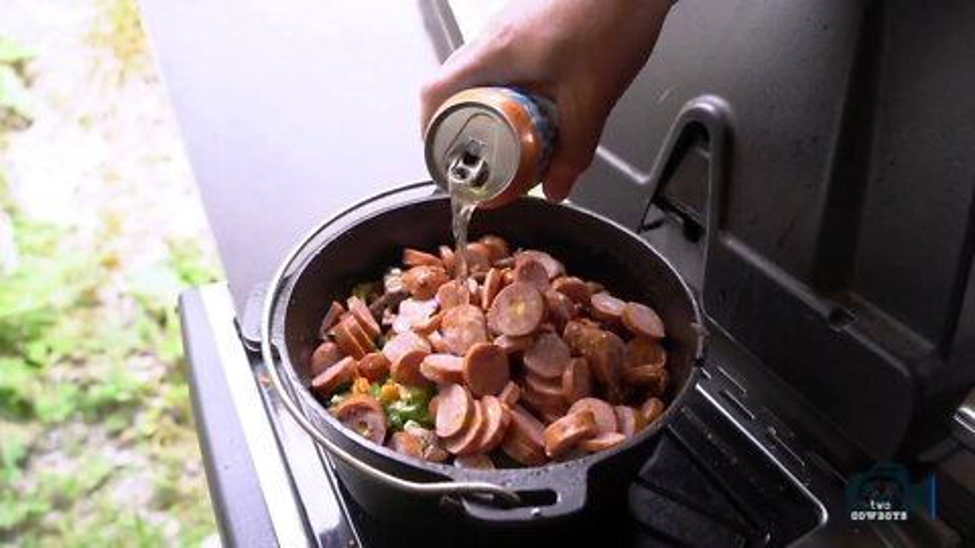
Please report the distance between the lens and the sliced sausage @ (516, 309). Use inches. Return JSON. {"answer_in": 33.9}
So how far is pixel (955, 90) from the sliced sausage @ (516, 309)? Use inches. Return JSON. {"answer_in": 11.2}
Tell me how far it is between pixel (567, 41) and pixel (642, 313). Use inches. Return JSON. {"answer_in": 7.1}
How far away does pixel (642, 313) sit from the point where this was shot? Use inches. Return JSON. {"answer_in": 34.6}
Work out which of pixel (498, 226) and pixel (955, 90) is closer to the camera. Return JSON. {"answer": "pixel (955, 90)"}
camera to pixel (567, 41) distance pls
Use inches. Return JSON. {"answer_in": 32.1}
